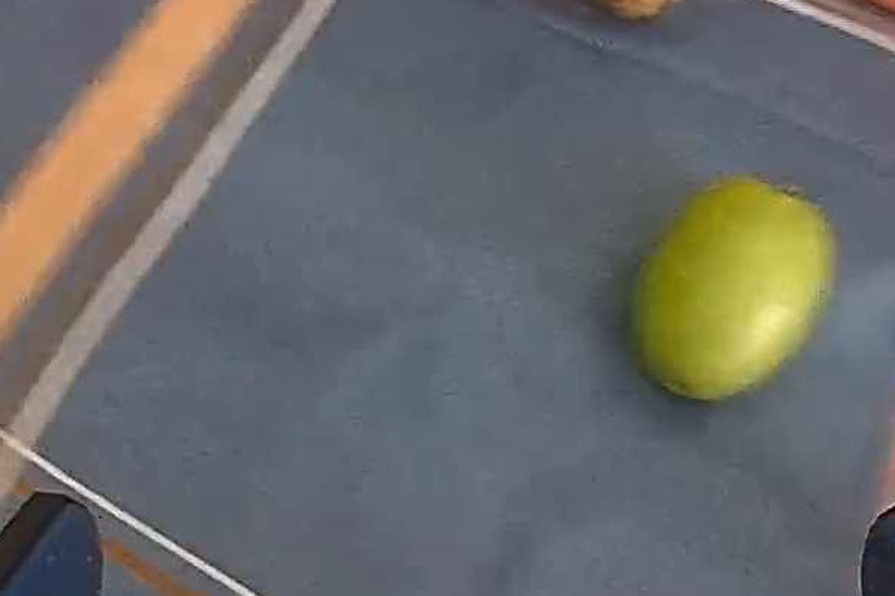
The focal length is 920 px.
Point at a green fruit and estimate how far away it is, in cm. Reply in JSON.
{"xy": [732, 286], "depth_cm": 18.1}
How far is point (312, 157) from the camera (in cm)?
22.8
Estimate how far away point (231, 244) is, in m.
0.213
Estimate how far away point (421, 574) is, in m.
0.175
